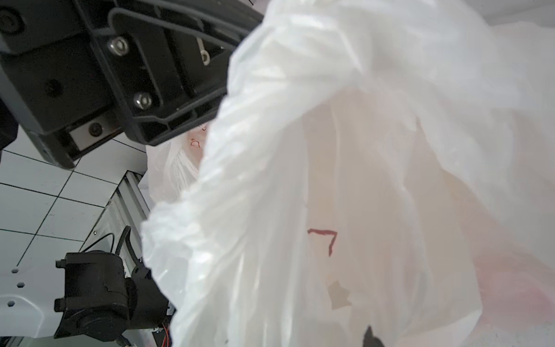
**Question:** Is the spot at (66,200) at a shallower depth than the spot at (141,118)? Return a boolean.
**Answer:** False

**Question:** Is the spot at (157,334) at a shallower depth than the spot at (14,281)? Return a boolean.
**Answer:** False

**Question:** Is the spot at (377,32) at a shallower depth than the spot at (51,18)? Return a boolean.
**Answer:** True

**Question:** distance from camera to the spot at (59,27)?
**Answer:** About 0.118 m

